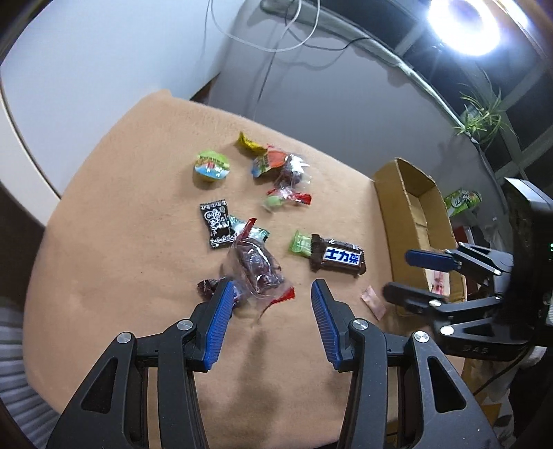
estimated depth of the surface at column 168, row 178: 21 cm
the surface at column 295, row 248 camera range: 23 cm
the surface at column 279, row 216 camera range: 25 cm
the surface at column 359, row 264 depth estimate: 24 cm
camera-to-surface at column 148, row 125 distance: 23 cm
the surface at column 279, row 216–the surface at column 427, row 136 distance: 73 cm
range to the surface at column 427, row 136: 57 cm
